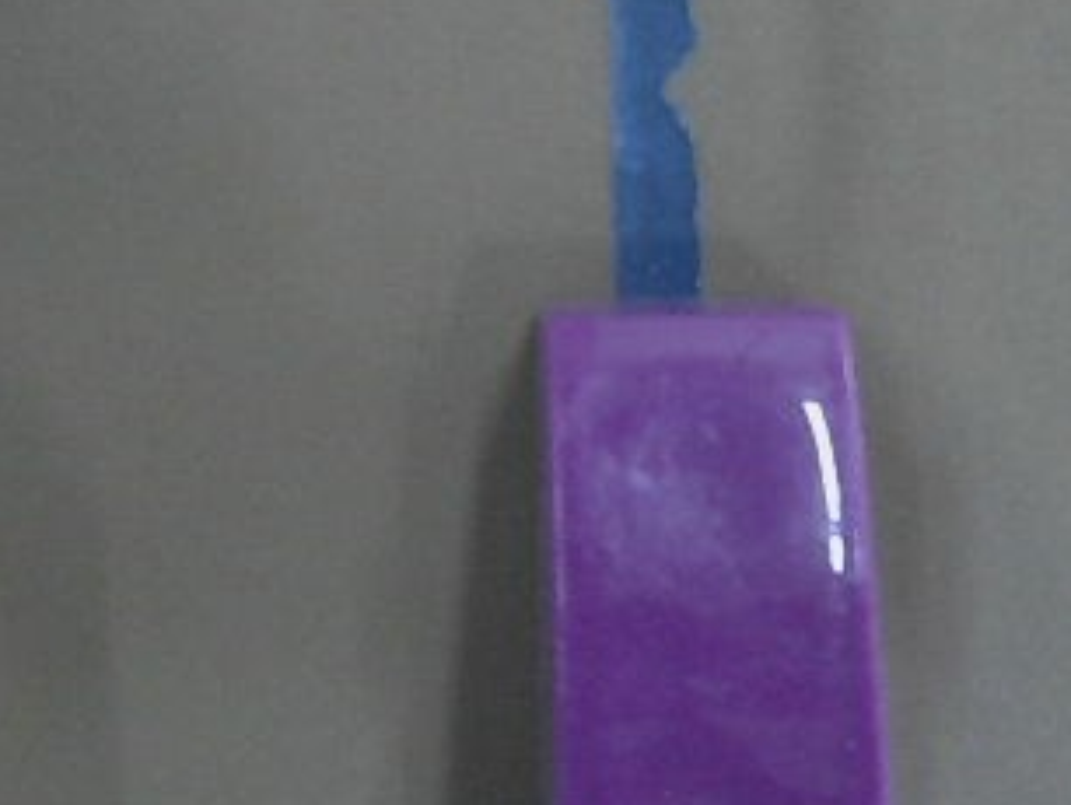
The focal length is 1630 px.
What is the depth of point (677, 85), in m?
0.183
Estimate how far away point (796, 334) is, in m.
0.164
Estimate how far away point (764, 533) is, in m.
0.157
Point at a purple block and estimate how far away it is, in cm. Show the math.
Position in the image: (722, 771)
Edges: (556, 663), (878, 657)
Size in the image = √((878 − 556)² + (663 − 657)²) = 322 px
True size ≈ 3.1 cm
Depth = focal length × true size / size in the image = 1630 × 3.1 / 322 = 15.7 cm
